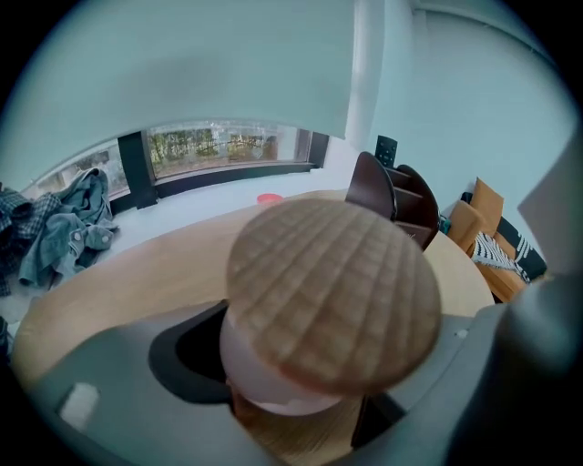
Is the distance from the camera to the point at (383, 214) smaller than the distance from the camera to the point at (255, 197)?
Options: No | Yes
Yes
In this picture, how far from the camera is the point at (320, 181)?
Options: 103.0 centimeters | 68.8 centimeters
68.8 centimeters
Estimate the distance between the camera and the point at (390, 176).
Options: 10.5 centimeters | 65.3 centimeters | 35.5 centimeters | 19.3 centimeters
19.3 centimeters
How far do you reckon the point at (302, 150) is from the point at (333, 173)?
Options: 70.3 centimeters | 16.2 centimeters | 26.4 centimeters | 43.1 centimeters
26.4 centimeters
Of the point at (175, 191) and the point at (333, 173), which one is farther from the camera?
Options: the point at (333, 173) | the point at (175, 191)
the point at (333, 173)
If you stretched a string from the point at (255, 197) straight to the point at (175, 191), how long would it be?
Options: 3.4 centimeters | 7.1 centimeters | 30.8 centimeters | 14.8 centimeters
30.8 centimeters
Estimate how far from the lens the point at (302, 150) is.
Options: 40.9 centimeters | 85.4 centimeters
85.4 centimeters
